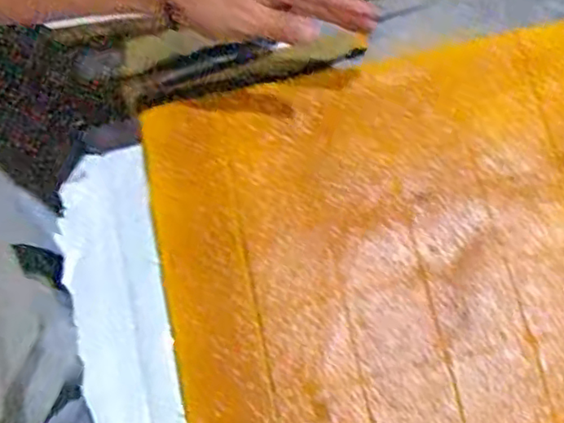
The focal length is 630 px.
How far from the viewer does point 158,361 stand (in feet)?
1.831

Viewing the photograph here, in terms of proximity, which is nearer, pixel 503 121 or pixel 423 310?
pixel 423 310

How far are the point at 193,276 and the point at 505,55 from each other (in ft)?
1.168

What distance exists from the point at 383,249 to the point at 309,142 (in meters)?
0.122

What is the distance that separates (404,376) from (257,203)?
19.8cm

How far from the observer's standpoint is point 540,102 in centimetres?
57.2

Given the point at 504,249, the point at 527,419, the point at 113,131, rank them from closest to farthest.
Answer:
the point at 527,419 → the point at 504,249 → the point at 113,131

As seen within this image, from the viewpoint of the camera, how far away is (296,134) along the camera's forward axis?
1.915 feet

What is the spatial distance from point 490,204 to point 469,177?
31mm

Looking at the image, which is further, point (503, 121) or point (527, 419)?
point (503, 121)

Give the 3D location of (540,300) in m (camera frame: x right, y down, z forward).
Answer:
(0.217, 0.074, 0.507)

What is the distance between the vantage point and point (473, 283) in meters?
0.516

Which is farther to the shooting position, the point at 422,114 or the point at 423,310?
the point at 422,114

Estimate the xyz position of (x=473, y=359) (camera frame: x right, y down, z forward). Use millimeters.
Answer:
(158, 121, 498)

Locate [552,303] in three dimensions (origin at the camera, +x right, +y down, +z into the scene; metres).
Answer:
(0.226, 0.077, 0.506)

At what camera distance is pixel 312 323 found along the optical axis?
51.2 centimetres

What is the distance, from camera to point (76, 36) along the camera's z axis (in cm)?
63.3

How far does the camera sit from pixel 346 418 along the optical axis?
48.6 cm

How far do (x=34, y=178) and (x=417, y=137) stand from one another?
1.195 feet

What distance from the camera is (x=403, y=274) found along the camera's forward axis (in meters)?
0.525

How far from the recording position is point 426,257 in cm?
53.0

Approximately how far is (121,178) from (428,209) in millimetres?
295

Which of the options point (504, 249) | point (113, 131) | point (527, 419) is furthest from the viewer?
point (113, 131)
